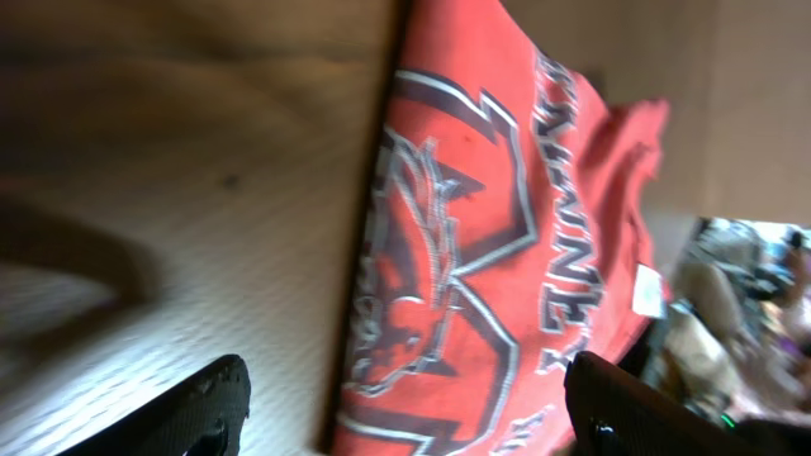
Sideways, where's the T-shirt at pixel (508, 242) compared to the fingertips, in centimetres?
Right: 4.2 cm.
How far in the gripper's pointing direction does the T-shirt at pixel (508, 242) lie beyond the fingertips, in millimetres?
80 mm.
